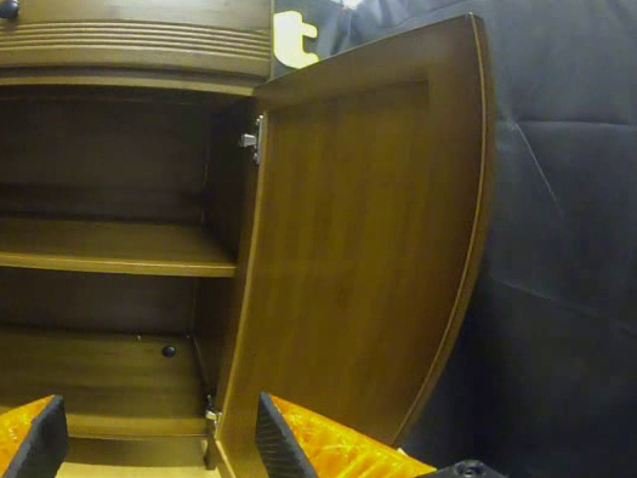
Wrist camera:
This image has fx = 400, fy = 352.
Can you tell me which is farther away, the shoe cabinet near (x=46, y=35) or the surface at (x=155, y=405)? the surface at (x=155, y=405)
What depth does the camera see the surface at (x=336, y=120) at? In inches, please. 10.6 inches
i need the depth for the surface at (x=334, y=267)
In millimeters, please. 275 millimeters
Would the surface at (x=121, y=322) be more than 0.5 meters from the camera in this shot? yes
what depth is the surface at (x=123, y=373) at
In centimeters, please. 59.3 centimeters
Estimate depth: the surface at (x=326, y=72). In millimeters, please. 268 millimeters
